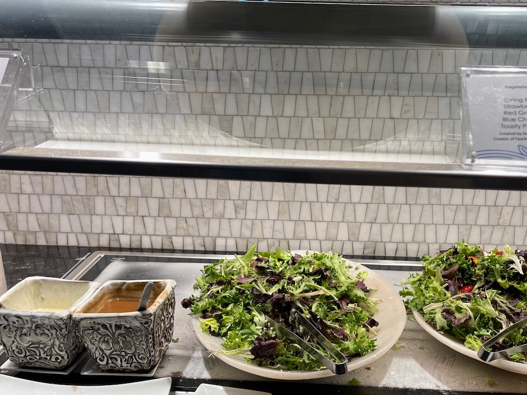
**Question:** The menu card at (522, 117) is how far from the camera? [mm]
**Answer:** 958

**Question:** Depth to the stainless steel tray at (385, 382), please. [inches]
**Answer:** 45.3

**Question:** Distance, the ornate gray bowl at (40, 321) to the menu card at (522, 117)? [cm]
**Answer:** 76.5

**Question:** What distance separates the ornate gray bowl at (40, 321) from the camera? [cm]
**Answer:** 109.2

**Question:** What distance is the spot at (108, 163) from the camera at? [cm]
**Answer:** 95.7

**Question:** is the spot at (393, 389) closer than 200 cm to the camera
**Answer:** Yes

